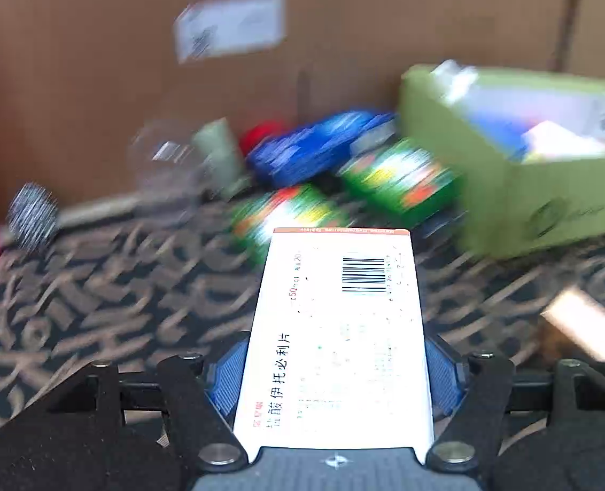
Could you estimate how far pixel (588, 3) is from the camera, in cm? About 32.9 centimeters.
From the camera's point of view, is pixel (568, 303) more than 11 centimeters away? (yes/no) Yes.
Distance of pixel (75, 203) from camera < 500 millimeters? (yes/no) Yes.
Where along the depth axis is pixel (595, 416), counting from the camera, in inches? About 2.2 inches.
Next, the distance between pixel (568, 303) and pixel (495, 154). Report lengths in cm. About 10.3 centimeters.
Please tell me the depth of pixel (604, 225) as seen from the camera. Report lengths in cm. About 27.3 centimeters.
